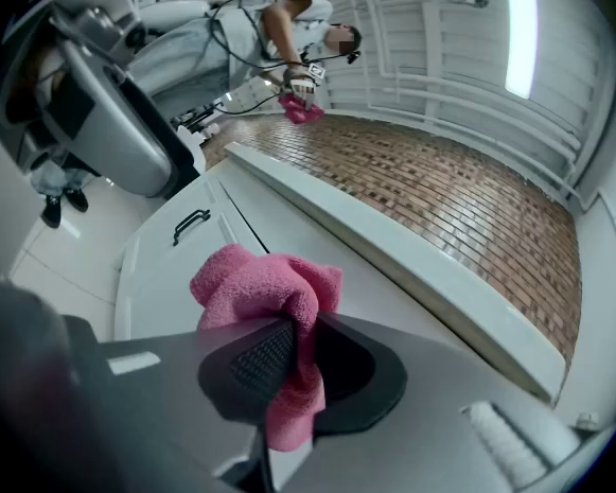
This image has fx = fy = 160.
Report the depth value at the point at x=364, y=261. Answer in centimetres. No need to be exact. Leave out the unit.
20

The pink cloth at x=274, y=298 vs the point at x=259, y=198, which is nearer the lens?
pink cloth at x=274, y=298

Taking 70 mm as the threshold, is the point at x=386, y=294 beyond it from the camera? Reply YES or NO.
YES

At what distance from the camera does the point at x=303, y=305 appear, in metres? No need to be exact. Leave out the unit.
0.10

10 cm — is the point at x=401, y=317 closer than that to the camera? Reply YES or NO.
NO

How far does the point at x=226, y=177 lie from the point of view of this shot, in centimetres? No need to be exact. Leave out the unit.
45

